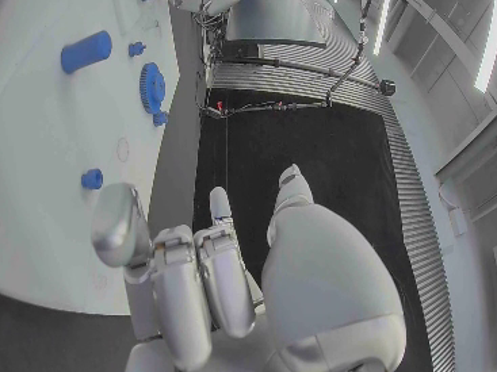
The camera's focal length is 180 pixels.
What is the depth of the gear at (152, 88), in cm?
21.8
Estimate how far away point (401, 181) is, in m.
1.262
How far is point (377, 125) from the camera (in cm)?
129.8
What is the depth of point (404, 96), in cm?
185.4
